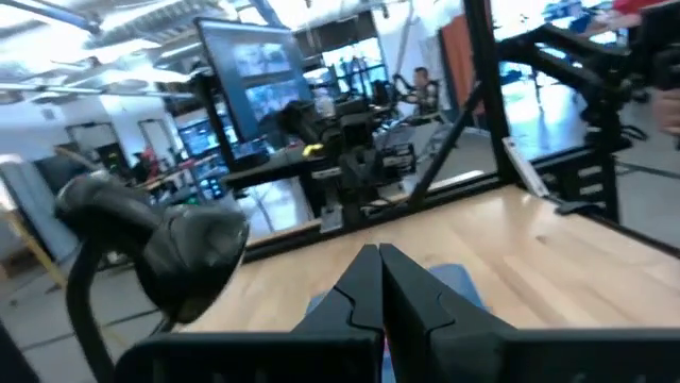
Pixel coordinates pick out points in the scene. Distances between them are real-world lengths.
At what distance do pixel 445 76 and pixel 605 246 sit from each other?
373.1cm

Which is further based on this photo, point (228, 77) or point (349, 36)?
point (349, 36)

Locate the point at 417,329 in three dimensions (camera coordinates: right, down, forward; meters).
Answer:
(0.015, 0.027, 0.068)

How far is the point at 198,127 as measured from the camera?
4.303 m

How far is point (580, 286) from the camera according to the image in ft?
1.284

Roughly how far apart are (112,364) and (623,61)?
936mm

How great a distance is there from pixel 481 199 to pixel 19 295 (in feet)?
15.278

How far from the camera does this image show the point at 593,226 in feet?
1.634

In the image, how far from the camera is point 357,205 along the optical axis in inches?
29.76

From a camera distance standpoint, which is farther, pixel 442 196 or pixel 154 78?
pixel 154 78

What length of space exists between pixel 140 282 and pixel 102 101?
4.962 m

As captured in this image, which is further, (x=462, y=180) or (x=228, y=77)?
(x=228, y=77)

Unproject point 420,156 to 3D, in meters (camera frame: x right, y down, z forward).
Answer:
(0.226, -0.109, 1.005)

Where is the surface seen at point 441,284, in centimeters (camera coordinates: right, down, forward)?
(2.2, 2.0, 7.6)

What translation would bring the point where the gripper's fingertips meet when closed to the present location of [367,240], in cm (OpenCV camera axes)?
(3.8, 7.3, 57.4)

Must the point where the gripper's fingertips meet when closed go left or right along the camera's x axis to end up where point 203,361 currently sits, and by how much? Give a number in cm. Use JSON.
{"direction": "left", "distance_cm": 2.5}

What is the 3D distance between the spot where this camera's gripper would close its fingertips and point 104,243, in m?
0.297

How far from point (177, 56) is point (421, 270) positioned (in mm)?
5176

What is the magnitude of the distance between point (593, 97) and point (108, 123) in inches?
191.92

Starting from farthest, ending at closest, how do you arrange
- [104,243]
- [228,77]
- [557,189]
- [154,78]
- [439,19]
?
[154,78], [439,19], [228,77], [557,189], [104,243]

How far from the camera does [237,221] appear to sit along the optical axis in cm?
34.7

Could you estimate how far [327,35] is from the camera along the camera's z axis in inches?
165.06

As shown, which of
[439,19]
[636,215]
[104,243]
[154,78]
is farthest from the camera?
[154,78]

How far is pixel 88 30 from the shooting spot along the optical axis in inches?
142.09

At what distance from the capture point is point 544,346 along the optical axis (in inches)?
1.39

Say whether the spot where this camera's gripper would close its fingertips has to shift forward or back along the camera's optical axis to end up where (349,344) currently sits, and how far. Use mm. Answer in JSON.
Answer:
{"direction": "back", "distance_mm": 74}

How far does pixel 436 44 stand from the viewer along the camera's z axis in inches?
152.01
